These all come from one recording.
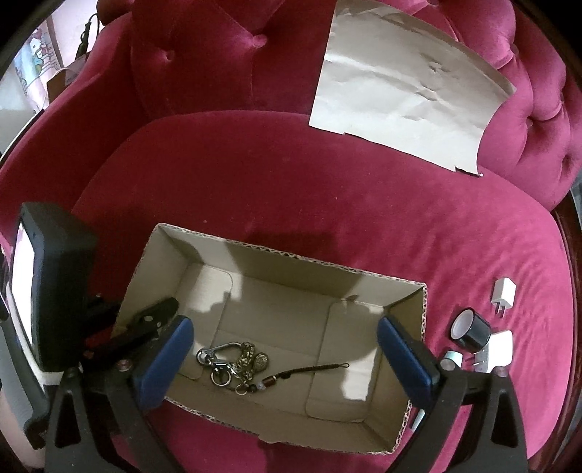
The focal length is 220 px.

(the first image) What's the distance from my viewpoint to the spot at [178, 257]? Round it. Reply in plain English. The spot at [178, 257] sits 19 cm from the camera.
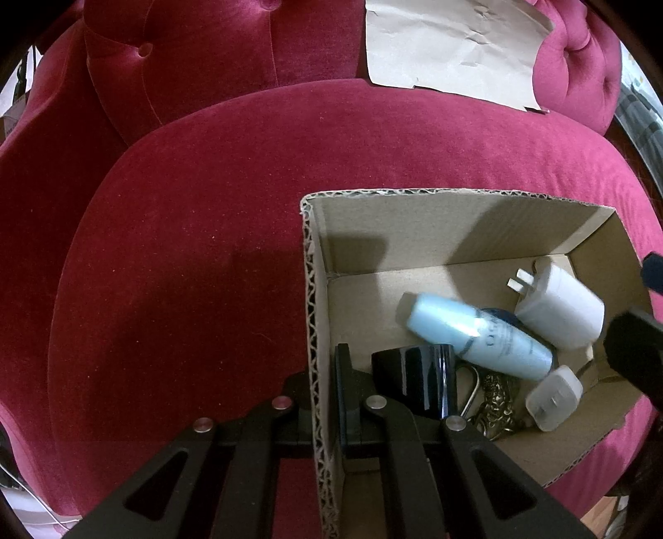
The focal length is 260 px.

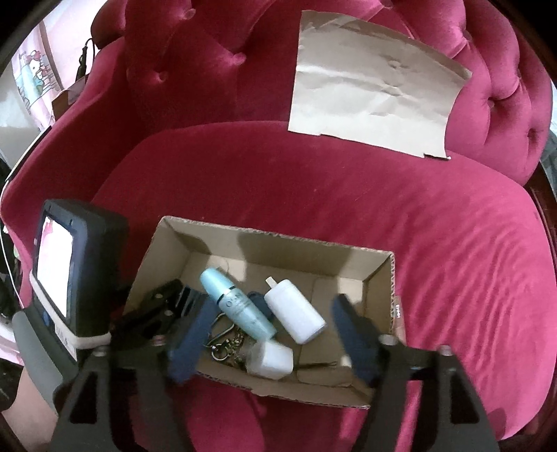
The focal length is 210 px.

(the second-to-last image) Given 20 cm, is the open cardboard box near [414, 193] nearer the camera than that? yes
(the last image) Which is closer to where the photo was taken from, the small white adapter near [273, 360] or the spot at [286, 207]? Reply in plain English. Between the spot at [286, 207] and the small white adapter near [273, 360], the nearer to the camera turns out to be the small white adapter near [273, 360].
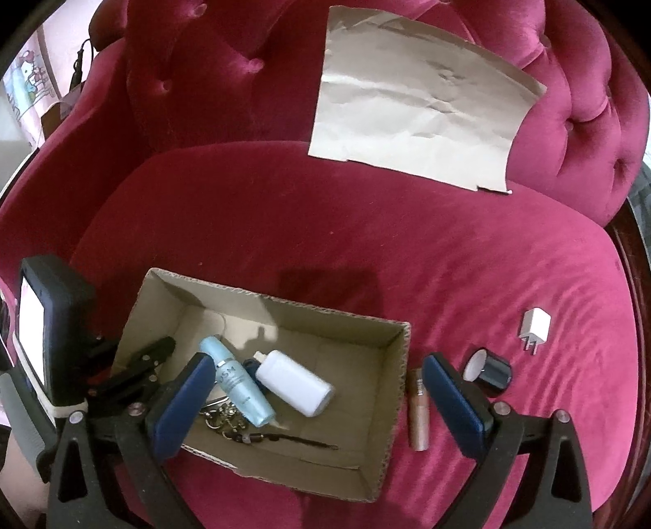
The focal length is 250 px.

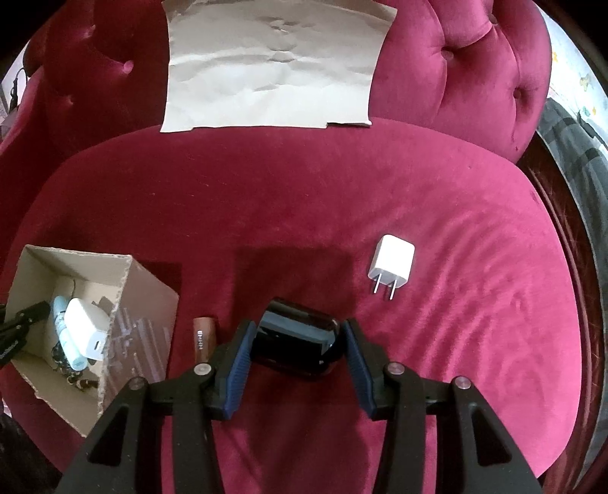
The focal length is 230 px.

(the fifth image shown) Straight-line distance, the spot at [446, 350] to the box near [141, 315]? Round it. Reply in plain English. The spot at [446, 350] and the box near [141, 315] are 22 cm apart.
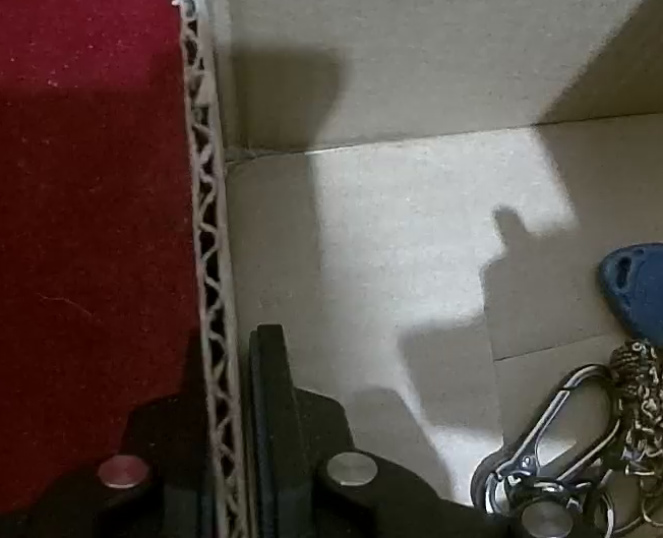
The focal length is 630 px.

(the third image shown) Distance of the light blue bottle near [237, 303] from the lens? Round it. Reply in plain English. The light blue bottle near [237, 303] is at a depth of 18 cm.
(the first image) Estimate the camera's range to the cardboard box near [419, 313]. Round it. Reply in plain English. The distance between the lens and the cardboard box near [419, 313] is 13 cm.
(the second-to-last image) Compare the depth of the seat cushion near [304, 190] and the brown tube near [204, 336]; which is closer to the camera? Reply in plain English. From the camera's viewpoint, the closer of the seat cushion near [304, 190] and the brown tube near [204, 336] is the brown tube.
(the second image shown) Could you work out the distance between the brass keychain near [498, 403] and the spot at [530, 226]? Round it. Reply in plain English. The distance separating the brass keychain near [498, 403] and the spot at [530, 226] is roughly 10 cm.
